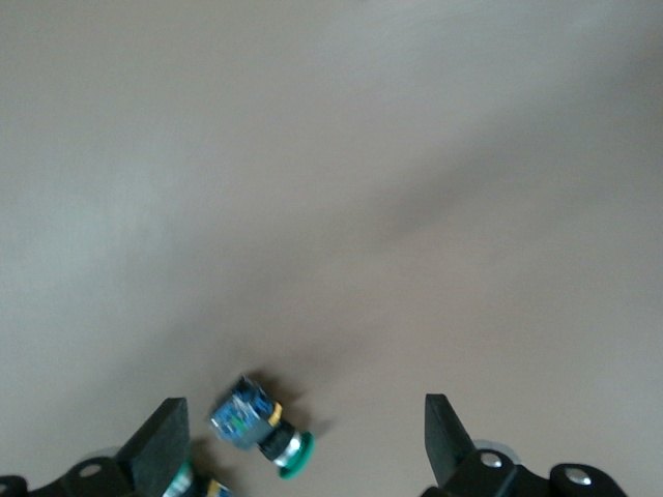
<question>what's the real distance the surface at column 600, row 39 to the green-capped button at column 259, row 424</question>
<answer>Approx. 13.4 inches</answer>
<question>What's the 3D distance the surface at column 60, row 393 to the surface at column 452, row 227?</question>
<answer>Approx. 12.7 inches</answer>
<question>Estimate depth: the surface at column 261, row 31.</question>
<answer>Approx. 9.4 inches</answer>
